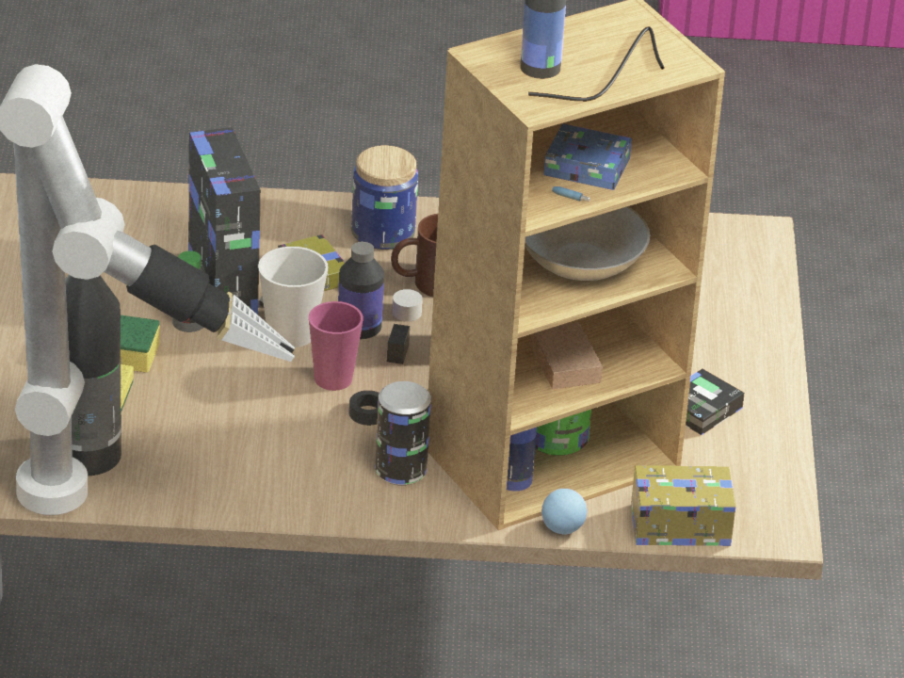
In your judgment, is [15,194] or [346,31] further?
[346,31]

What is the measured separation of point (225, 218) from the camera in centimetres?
464.5

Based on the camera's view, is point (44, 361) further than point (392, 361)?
No

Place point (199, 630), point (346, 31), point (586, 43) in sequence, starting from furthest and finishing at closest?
point (346, 31) > point (199, 630) > point (586, 43)

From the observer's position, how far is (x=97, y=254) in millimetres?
4130

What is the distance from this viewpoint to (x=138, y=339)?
4.652 m

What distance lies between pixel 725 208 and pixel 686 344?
80.15 inches

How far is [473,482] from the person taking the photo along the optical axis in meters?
4.461

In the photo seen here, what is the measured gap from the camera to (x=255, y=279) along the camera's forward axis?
15.477 ft

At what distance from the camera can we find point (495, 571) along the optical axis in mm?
5600

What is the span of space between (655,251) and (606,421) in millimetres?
302

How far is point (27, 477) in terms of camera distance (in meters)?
4.418

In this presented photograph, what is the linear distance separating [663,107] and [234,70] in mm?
2513

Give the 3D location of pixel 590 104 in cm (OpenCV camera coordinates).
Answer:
(16.1, -27.2, 412.2)

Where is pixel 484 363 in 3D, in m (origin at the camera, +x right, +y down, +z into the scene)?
(0.040, 0.031, 4.342)

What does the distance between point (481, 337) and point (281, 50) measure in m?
2.562

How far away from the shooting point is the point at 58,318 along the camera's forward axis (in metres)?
4.263
